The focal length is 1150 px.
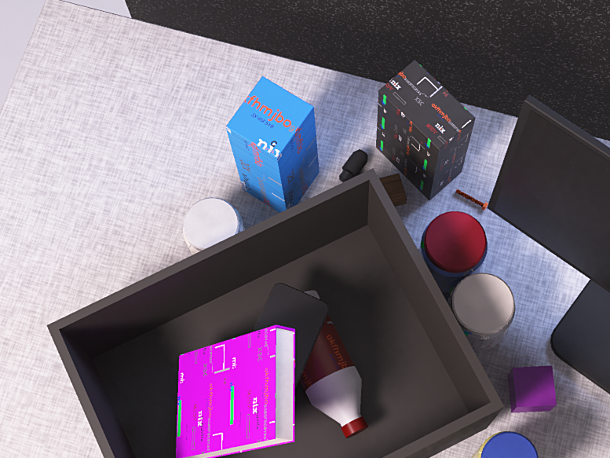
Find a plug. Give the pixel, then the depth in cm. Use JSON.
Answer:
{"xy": [353, 165], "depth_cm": 145.1}

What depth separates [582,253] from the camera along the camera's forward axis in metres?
1.29

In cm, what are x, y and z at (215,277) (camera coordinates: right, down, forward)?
(-10.5, 5.7, 134.7)

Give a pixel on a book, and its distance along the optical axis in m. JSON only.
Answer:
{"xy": [237, 395], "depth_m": 1.236}

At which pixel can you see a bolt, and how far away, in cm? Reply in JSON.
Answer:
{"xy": [473, 199], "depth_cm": 144.7}

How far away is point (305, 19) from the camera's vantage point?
1782mm

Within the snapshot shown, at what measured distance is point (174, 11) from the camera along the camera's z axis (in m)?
1.90

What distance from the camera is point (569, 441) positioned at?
1359 mm

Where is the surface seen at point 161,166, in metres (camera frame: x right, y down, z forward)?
(-0.186, -0.080, 1.485)

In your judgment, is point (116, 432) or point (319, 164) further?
point (319, 164)

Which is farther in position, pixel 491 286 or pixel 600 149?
pixel 491 286

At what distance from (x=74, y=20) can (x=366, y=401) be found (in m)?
0.65

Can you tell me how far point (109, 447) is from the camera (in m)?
1.21

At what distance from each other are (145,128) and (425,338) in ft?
1.49

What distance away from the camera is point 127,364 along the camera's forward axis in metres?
1.41

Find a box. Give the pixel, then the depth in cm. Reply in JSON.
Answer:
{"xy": [422, 130], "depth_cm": 129.3}

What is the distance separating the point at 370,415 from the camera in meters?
1.38

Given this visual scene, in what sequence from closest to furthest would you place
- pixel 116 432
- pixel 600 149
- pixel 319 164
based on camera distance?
pixel 600 149
pixel 116 432
pixel 319 164

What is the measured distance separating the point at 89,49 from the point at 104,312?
17.07 inches

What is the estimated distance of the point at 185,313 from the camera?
142.2cm

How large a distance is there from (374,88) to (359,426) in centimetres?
45.0
